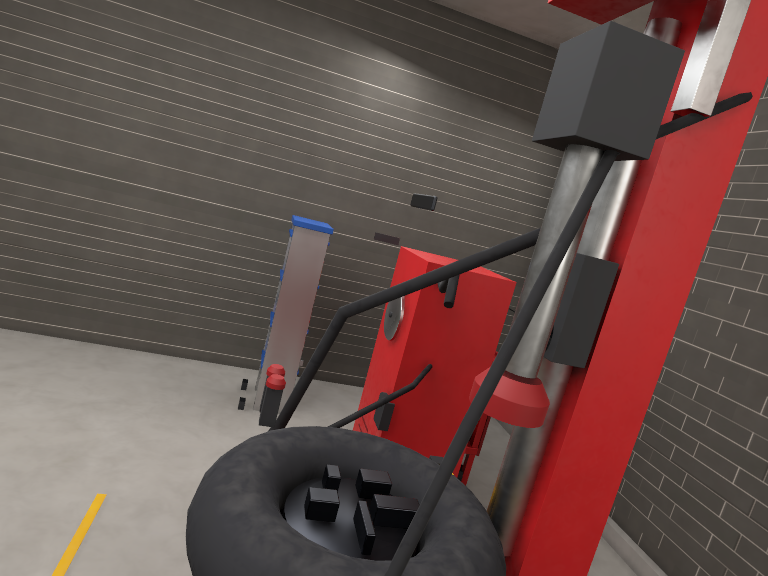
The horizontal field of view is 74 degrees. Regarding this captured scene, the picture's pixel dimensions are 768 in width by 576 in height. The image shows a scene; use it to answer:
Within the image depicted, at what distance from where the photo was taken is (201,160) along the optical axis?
12.335 feet

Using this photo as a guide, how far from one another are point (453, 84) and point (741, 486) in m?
3.24

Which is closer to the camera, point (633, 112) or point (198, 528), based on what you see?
point (633, 112)

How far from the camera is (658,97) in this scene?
1.02 m

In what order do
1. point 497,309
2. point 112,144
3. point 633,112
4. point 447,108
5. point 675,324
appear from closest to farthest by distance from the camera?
1. point 633,112
2. point 675,324
3. point 497,309
4. point 112,144
5. point 447,108

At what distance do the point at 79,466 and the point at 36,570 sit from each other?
67.1 centimetres

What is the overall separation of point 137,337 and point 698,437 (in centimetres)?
380.4

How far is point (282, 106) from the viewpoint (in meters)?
3.80

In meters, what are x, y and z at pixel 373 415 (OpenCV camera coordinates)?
(-0.054, 0.654, 2.593)

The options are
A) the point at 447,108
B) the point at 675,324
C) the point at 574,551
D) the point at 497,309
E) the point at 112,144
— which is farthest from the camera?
the point at 447,108

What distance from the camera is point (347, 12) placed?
147.68 inches

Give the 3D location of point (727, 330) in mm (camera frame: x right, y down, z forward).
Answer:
(1759, 218, 2589)

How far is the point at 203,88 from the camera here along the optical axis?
366.0cm

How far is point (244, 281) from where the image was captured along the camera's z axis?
401.2 centimetres

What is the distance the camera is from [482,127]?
4145 millimetres

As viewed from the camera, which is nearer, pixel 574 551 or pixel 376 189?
pixel 574 551

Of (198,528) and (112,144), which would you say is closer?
(198,528)

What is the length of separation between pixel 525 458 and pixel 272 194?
10.027 ft

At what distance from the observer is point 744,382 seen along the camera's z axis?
8.028 feet

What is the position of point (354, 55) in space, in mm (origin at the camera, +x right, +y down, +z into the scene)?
(-223, -1759, 3825)

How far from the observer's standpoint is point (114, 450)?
2.63 metres

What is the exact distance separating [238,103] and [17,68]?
4.711ft

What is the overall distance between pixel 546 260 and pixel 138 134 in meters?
3.46
